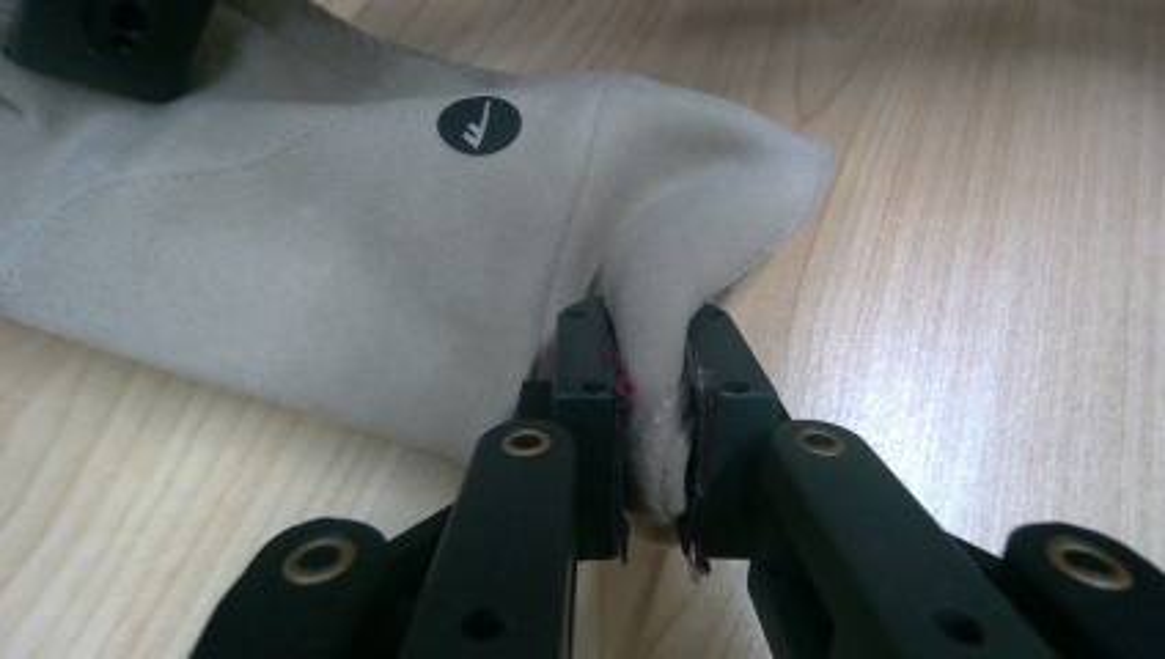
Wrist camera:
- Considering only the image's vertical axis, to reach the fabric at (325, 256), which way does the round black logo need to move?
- Down.
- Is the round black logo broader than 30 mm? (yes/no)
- No.
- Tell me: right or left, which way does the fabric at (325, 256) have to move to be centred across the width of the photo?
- Right.
